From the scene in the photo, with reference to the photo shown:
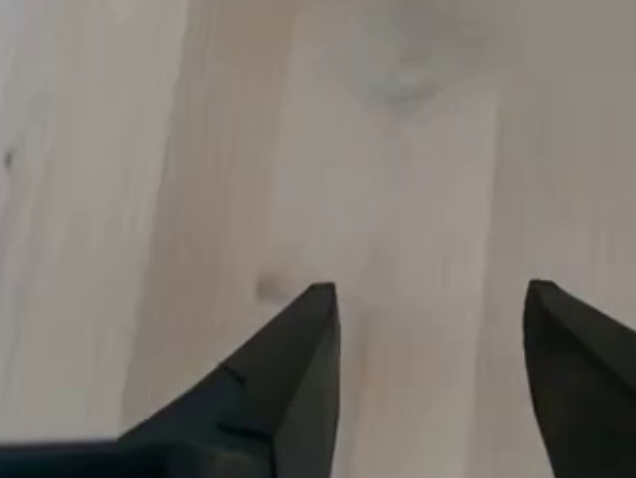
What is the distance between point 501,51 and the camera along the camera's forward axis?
0.274m

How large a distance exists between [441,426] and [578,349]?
18.8 centimetres

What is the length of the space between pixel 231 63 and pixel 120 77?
4.8 centimetres

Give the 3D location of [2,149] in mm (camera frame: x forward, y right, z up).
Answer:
(274, -132, 38)

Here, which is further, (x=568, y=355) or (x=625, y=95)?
(x=625, y=95)

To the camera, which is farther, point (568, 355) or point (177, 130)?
point (177, 130)

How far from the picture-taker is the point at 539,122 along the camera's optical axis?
270 mm

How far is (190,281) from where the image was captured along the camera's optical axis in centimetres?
26.7

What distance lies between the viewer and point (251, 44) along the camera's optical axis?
277 millimetres

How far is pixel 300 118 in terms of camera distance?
273 millimetres

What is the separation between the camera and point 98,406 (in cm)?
26.3

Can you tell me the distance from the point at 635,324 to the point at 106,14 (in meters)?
0.263

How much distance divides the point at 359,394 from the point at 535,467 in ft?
0.253

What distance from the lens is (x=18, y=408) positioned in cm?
26.3

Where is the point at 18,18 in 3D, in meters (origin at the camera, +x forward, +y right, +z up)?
(0.281, -0.130, 0.096)

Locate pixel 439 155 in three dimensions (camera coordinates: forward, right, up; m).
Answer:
(0.270, 0.052, 0.036)

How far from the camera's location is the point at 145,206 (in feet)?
0.887

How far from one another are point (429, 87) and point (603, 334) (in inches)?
8.15

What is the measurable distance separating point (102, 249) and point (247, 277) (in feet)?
0.199

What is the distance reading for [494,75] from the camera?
27.3 cm

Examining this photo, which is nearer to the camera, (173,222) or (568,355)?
(568,355)
